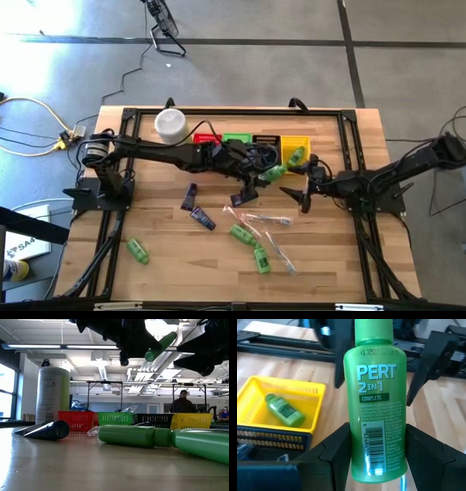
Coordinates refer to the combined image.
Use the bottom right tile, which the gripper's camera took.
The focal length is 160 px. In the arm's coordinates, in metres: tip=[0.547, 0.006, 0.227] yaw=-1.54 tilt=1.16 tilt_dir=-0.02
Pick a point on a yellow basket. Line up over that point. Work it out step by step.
Yellow basket: at (238, 405)
Going straight down, the gripper lands at: (377, 433)
Offset right in the picture: about -0.223 m
Offset up in the picture: about 0.137 m
Picture right, in the arm's axes = (cos(yaw), sin(yaw)) = (cos(-1.54), sin(-1.54)) = (0.031, -1.000)
Picture up, in the arm's axes = (-sin(yaw), cos(yaw)) = (1.000, 0.031)
Move = offset right * picture right + offset up * picture up = -0.223 * (0.031, -1.000) + 0.137 * (1.000, 0.031) = (0.130, 0.227) m
New position = tip + move = (0.547, 0.006) + (0.130, 0.227) = (0.677, 0.233) m
Length of the move = sqrt(0.130^2 + 0.227^2) = 0.262 m
Lined up already (within 0.02 m)? 0.262 >= 0.02, so no
